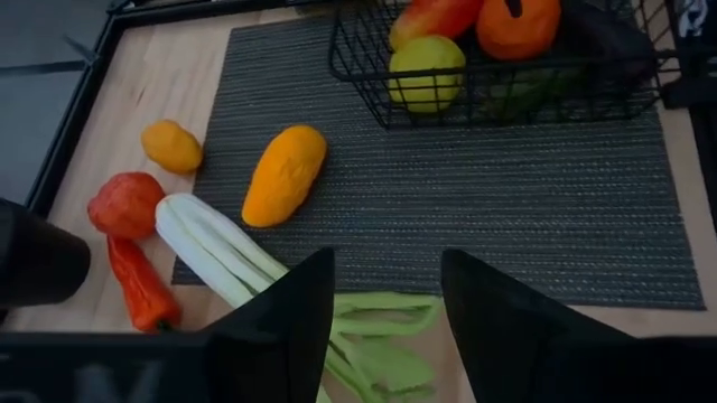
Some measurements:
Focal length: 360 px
Q: How far should you strafe to line up with the leek (cm)?
A: left by 14.9 centimetres
Q: Looking at this photo, what's the depth of the leek (cm)?
A: about 35.2 centimetres
